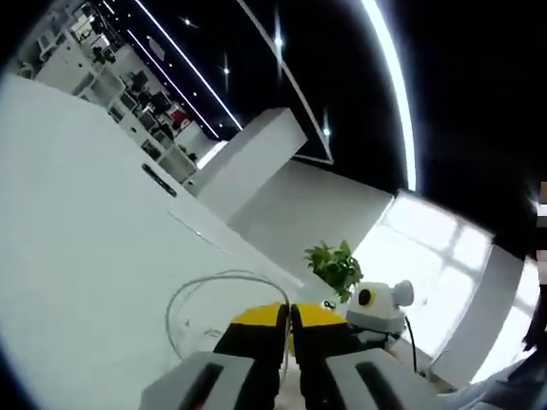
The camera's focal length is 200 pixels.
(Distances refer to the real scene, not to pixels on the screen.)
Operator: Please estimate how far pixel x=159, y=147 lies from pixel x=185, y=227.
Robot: About 6.7 ft apart.
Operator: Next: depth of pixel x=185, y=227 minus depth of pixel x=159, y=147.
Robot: Looks like -5.1 ft.
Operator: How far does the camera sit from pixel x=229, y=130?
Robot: Pixel x=229, y=130 sits about 16.1 ft away.
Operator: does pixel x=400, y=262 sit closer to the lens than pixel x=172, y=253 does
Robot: No.
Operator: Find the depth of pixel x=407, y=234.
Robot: Looks like 6.8 ft.
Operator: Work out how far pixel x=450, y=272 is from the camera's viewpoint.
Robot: Looks like 4.9 ft.
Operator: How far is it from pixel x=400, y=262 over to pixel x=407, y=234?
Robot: 1.2 ft or so.
